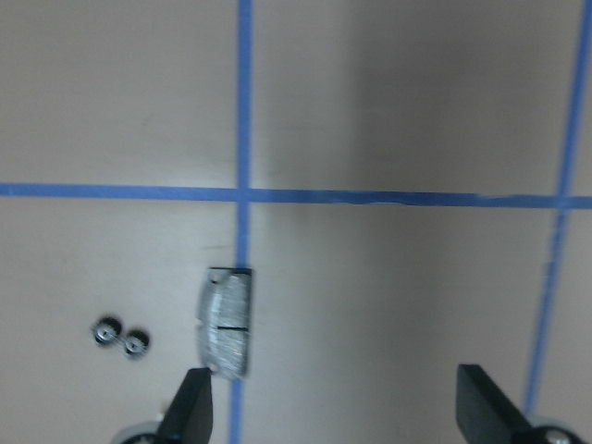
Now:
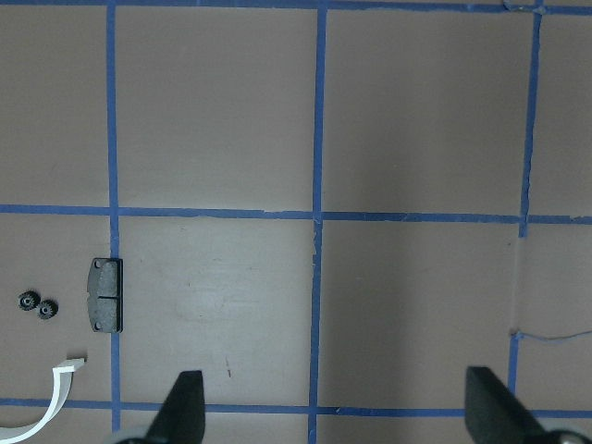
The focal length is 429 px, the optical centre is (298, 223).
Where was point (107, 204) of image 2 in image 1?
[233, 184]
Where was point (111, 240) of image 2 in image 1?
[237, 239]
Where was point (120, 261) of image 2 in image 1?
[252, 272]
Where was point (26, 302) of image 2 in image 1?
[103, 334]
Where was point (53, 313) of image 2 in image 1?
[144, 350]
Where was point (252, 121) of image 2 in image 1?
[469, 53]
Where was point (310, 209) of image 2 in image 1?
[548, 195]
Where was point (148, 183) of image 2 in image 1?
[298, 151]
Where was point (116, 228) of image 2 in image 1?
[245, 222]
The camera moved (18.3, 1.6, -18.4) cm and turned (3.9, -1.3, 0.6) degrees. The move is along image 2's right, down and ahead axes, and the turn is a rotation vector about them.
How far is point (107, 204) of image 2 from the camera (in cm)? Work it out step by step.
In image 1: (233, 184)
Lens distortion: small
Corrected for the turn = (233, 184) rotated by (-3.9, 1.3, -0.6) degrees = (243, 214)
Shift in x = 243 - 107 = 136 px
Pixels from centre = 243 - 298 = -55 px
Depth = (focal length * move right - pixels from centre * move ahead) / shift = (429 * 18.3 - (-55) * (-18.4)) / 136 = (7850.7 - 1012) / 136 = 6838.7 / 136 = 50.3 cm
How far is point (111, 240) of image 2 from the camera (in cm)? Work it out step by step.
In image 1: (237, 239)
Lens distortion: small
Corrected for the turn = (237, 239) rotated by (-3.9, 1.3, -0.6) degrees = (247, 269)
Shift in x = 247 - 111 = 136 px
Pixels from centre = 247 - 298 = -51 px
Depth = (focal length * move right - pixels from centre * move ahead) / shift = (429 * 18.3 - (-51) * (-18.4)) / 136 = (7850.7 - 938.4) / 136 = 6912.3 / 136 = 50.8 cm
